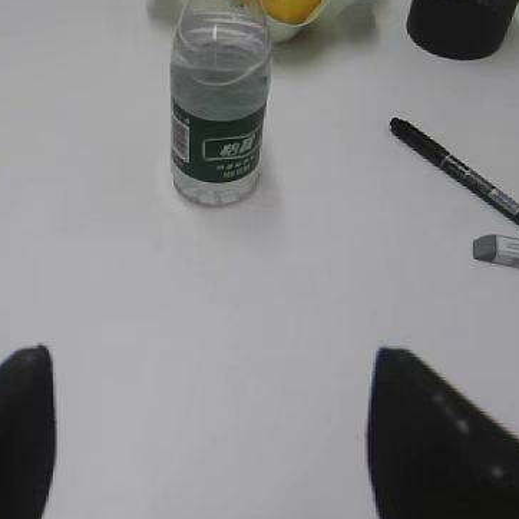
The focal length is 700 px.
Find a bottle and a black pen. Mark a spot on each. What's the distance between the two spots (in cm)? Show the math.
Bottle: pixel (220, 55), depth ≈ 37.7 cm
Black pen: pixel (417, 141), depth ≈ 49.5 cm
Offset across the image ≈ 14.7 cm
Depth offset = 49.5 - 37.7 = 11.8 cm
Total distance = √(offset across the image² + depth offset²) = √(14.7² + 11.8²) = 18.9 cm
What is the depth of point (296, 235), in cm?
44.7
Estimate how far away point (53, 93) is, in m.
0.533
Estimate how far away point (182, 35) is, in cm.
38.3
